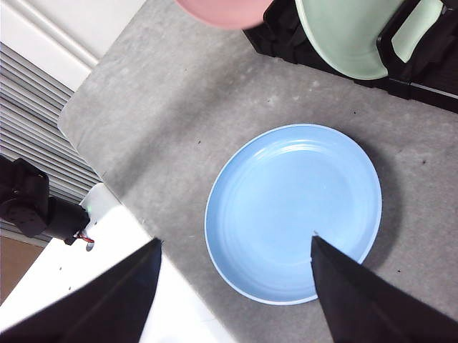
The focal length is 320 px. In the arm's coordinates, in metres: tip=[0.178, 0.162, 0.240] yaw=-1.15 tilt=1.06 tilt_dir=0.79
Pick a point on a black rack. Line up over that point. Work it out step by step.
Black rack: at (426, 78)
Going straight down, the gripper lands at: (372, 325)
Error right in the picture: about 0.109 m
Error up in the picture: about 0.219 m
Picture right, in the arm's axes = (cos(yaw), sin(yaw)) = (cos(-1.15), sin(-1.15)) = (0.408, -0.913)
Picture up, in the arm's axes = (-sin(yaw), cos(yaw)) = (0.913, 0.408)
Move = error right * picture right + error up * picture up = 0.109 * (0.408, -0.913) + 0.219 * (0.913, 0.408) = (0.244, -0.010) m
Target = tip + move = (0.178, 0.162) + (0.244, -0.010) = (0.422, 0.152) m
Distance to move = sqrt(0.244^2 + (-0.010)^2) = 0.244 m
Lined up before moving (within 0.02 m)? 0.244 >= 0.02, so no
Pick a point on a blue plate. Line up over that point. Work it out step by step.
Blue plate: at (299, 181)
Going straight down, the gripper lands at: (372, 325)
Error right in the picture: about -0.042 m
Error up in the picture: about 0.149 m
Picture right, in the arm's axes = (cos(yaw), sin(yaw)) = (cos(-1.15), sin(-1.15)) = (0.408, -0.913)
Picture up, in the arm's axes = (-sin(yaw), cos(yaw)) = (0.913, 0.408)
Move = error right * picture right + error up * picture up = -0.042 * (0.408, -0.913) + 0.149 * (0.913, 0.408) = (0.119, 0.099) m
Target = tip + move = (0.178, 0.162) + (0.119, 0.099) = (0.297, 0.261) m
Distance to move = sqrt(0.119^2 + 0.099^2) = 0.155 m
Lined up before moving (within 0.02 m)? 0.155 >= 0.02, so no
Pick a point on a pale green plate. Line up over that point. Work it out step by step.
Pale green plate: at (342, 28)
Going straight down, the gripper lands at: (372, 325)
Error right in the picture: about 0.051 m (as if seen from straight overhead; perspective puts the point's pixel left of the landing spot)
Error up in the picture: about 0.250 m
Picture right, in the arm's axes = (cos(yaw), sin(yaw)) = (cos(-1.15), sin(-1.15)) = (0.408, -0.913)
Picture up, in the arm's axes = (-sin(yaw), cos(yaw)) = (0.913, 0.408)
Move = error right * picture right + error up * picture up = 0.051 * (0.408, -0.913) + 0.250 * (0.913, 0.408) = (0.249, 0.055) m
Target = tip + move = (0.178, 0.162) + (0.249, 0.055) = (0.427, 0.217) m
Distance to move = sqrt(0.249^2 + 0.055^2) = 0.255 m
Lined up before moving (within 0.02 m)? 0.255 >= 0.02, so no
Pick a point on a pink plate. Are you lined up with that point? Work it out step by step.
Pink plate: at (231, 14)
Going straight down, the gripper lands at: (372, 325)
Error right in the picture: about -0.071 m
Error up in the picture: about 0.364 m
Picture right, in the arm's axes = (cos(yaw), sin(yaw)) = (cos(-1.15), sin(-1.15)) = (0.408, -0.913)
Picture up, in the arm's axes = (-sin(yaw), cos(yaw)) = (0.913, 0.408)
Move = error right * picture right + error up * picture up = -0.071 * (0.408, -0.913) + 0.364 * (0.913, 0.408) = (0.303, 0.213) m
Target = tip + move = (0.178, 0.162) + (0.303, 0.213) = (0.481, 0.375) m
Distance to move = sqrt(0.303^2 + 0.213^2) = 0.370 m
Lined up (within 0.02 m)? 0.370 >= 0.02, so no
